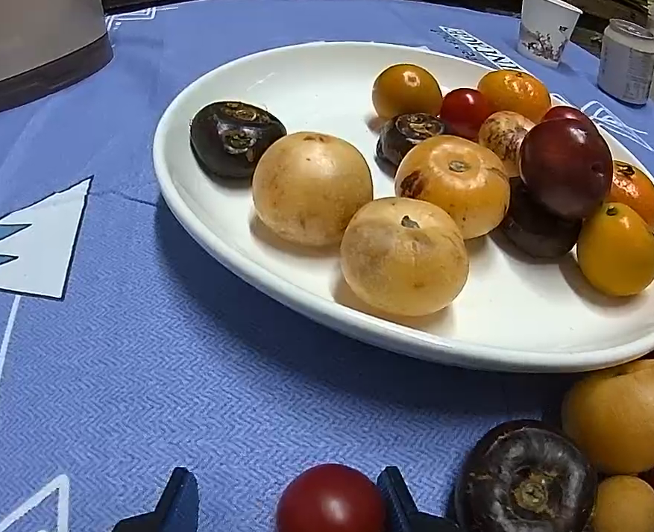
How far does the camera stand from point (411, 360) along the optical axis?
0.497 feet

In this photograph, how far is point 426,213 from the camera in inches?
5.86

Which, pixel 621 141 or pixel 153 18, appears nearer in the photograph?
pixel 621 141

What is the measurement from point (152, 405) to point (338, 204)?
9.1 centimetres

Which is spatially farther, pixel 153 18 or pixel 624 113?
pixel 153 18

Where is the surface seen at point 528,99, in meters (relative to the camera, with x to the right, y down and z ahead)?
(0.118, -0.103, 0.241)

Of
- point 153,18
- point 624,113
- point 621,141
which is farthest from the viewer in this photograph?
point 153,18

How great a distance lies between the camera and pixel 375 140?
0.244 meters

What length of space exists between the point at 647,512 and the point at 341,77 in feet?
0.915

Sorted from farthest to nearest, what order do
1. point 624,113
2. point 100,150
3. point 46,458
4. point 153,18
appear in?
point 153,18, point 624,113, point 100,150, point 46,458

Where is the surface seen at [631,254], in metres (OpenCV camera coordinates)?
(0.120, -0.011, 0.154)

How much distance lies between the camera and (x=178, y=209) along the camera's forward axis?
143 millimetres

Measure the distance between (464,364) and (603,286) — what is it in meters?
0.095

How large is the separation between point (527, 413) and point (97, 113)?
0.318 m

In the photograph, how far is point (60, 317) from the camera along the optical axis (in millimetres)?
155

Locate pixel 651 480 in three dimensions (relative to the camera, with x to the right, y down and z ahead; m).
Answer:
(0.106, 0.060, 0.107)

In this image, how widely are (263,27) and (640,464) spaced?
48.1 cm

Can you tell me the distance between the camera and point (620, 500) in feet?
0.323

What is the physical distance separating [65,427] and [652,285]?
238mm

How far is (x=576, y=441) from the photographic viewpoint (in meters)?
0.112

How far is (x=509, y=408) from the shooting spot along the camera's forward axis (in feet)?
0.460

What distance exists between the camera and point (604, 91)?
44.0 cm

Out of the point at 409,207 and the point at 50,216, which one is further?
the point at 50,216
